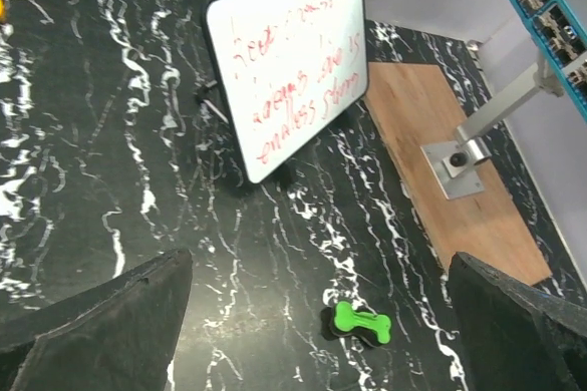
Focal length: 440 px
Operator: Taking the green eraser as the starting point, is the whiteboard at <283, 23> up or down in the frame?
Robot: up
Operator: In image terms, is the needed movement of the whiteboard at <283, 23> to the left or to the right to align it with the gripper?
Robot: right
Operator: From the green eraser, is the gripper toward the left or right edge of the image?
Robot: left
